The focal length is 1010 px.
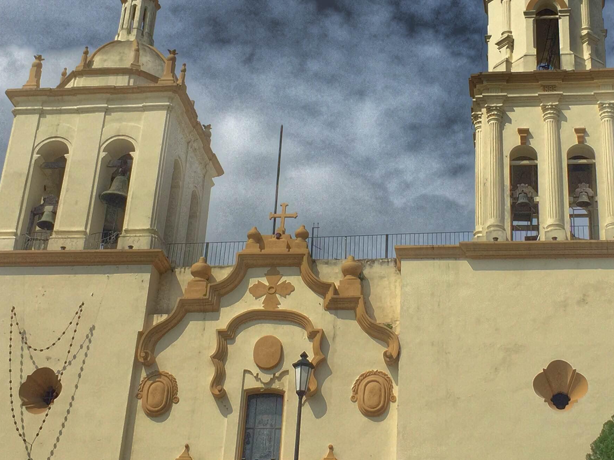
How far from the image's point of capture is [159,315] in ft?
70.6

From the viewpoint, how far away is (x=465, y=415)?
18.7 m

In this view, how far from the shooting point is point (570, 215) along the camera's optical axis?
2065 cm

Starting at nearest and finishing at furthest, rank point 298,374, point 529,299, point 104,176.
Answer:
point 298,374 → point 529,299 → point 104,176

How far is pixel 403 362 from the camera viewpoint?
19354 mm

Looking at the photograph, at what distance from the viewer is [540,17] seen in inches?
918

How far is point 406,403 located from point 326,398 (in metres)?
1.70

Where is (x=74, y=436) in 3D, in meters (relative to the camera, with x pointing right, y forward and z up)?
(-4.52, 20.25, -4.00)

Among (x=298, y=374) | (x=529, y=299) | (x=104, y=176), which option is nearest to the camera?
(x=298, y=374)

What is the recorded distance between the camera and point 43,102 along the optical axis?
2417 centimetres

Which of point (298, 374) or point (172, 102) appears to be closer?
point (298, 374)

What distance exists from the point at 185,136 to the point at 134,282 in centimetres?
498

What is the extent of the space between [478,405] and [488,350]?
1.09 m

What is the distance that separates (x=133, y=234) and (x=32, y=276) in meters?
2.27

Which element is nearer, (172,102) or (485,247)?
(485,247)

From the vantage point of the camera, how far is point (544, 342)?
19.1 meters

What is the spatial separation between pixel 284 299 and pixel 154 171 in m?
4.36

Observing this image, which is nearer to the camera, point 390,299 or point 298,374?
point 298,374

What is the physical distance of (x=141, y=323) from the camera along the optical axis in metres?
21.2

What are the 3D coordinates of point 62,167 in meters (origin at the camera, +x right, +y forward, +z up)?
(-5.73, 24.12, 1.49)

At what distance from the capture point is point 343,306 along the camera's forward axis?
20.6m

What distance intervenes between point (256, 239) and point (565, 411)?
734 centimetres

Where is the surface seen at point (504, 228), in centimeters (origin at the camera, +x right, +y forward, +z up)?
(404, 2057, 3)
